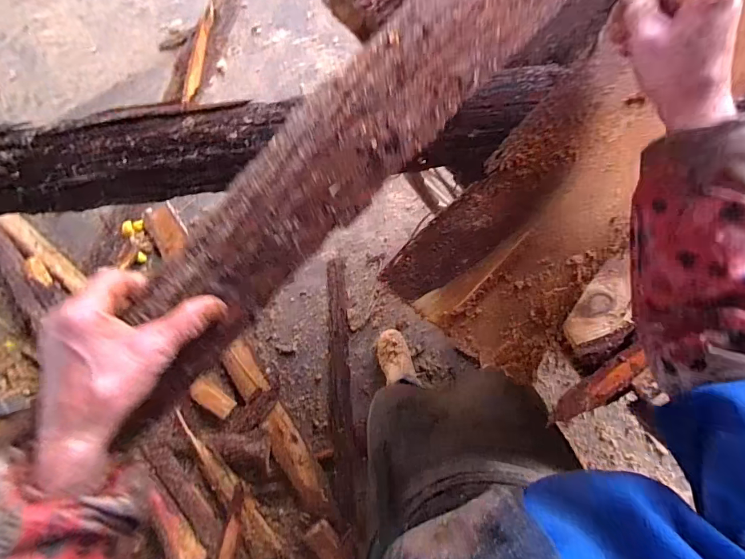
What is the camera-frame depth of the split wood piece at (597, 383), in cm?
52.1
